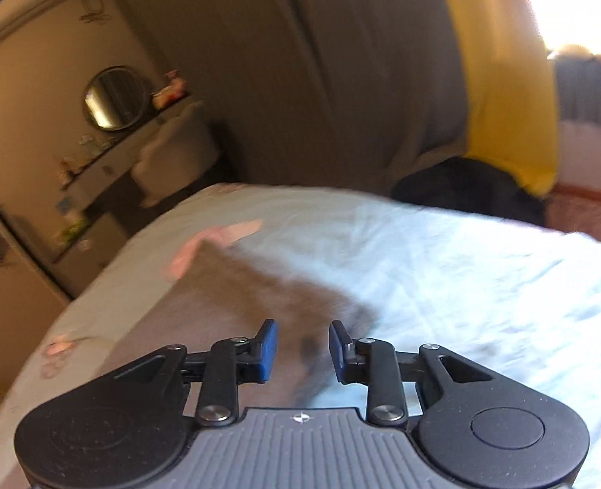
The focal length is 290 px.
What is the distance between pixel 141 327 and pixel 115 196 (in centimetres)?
132.8

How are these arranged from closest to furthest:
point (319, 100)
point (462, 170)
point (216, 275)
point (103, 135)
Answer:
point (216, 275) → point (462, 170) → point (319, 100) → point (103, 135)

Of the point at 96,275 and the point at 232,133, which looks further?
the point at 232,133

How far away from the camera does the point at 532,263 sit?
0.604 ft

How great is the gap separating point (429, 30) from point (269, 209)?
2.260ft

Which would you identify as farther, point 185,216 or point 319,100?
point 319,100

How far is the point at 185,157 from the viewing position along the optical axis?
4.162 ft

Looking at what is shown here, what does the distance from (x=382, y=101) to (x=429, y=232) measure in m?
0.742

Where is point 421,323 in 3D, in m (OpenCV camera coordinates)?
(0.084, 0.054, 0.188)

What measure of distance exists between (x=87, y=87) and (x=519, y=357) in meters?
2.154

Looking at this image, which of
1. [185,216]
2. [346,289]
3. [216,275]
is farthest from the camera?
[185,216]

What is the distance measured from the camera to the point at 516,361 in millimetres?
131

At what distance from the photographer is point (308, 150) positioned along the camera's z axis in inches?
47.53

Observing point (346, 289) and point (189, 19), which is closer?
point (346, 289)

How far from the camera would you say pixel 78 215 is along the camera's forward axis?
4.444ft

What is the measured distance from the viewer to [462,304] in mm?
186

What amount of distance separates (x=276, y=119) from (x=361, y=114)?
0.427 m

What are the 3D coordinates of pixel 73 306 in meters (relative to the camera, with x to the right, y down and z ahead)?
(-0.489, 0.127, 0.483)

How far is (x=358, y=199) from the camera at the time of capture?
0.369m

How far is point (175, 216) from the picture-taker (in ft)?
1.815

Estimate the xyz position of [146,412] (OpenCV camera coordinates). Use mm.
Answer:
(-34, 36, 50)

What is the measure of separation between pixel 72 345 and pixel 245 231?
0.378 metres

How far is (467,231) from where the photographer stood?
0.247 m
